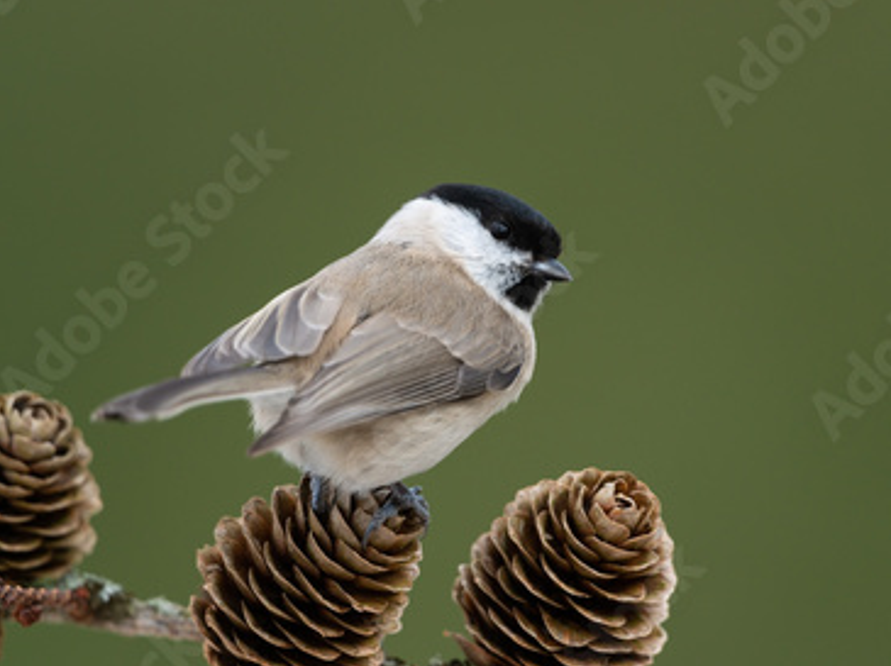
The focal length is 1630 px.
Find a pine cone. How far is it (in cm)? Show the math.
Position in the image: (303, 591)
Opposite edges: (203, 647), (421, 525)
Apparent size = √((421 − 203)² + (647 − 525)²) = 250 px
True size ≈ 4.6 cm
Depth = focal length × true size ÷ apparent size = 1630 × 4.6 ÷ 250 = 30.0 cm
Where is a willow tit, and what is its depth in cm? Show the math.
Position in the image: (382, 345)
Opposite edges: (98, 418), (557, 247)
Apparent size = √((557 − 98)² + (418 − 247)²) = 490 px
True size ≈ 10.8 cm
Depth = focal length × true size ÷ apparent size = 1630 × 10.8 ÷ 490 = 35.9 cm
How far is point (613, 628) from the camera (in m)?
0.300
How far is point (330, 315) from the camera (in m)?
0.355
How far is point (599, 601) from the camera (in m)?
0.303
